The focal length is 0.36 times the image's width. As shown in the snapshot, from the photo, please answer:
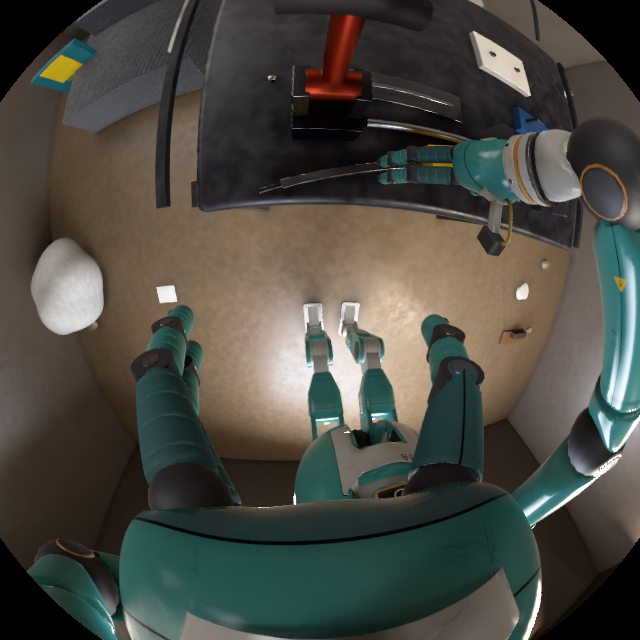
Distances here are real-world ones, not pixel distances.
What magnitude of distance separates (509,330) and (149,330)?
2656mm

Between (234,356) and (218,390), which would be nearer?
(234,356)

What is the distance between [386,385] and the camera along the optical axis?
2.491 feet

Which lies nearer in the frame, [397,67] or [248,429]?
[397,67]

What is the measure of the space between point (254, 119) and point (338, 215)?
2.805 feet

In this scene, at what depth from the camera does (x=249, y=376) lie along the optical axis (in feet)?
4.70

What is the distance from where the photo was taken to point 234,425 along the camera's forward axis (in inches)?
64.55

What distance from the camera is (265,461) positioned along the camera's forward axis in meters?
1.87

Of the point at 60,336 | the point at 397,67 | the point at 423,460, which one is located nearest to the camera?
the point at 423,460

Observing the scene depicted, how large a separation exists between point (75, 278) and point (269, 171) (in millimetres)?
1321

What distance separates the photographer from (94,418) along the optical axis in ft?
4.08

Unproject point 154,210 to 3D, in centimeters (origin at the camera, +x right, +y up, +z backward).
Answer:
(-89.1, 58.9, -93.6)

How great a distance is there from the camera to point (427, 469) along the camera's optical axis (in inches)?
1.84

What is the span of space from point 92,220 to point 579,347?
154.94 inches

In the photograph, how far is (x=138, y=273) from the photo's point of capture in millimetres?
1071

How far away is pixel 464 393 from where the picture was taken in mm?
65

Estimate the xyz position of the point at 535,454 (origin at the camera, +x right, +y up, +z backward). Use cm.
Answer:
(240.2, -149.9, -147.8)

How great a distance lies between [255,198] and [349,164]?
5.99 inches

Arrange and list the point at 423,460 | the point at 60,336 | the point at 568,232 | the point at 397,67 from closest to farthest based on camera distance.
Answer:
the point at 423,460 → the point at 397,67 → the point at 568,232 → the point at 60,336

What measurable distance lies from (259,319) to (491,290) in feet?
5.04

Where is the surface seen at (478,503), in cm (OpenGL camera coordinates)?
(2.8, -3.2, -2.5)

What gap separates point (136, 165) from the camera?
2.620ft
